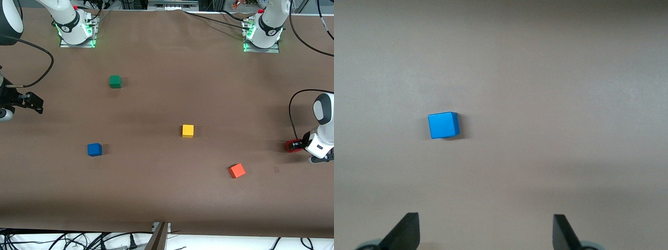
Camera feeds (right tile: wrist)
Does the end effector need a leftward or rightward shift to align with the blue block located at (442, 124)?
Left
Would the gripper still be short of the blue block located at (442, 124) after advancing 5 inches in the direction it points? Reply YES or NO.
YES
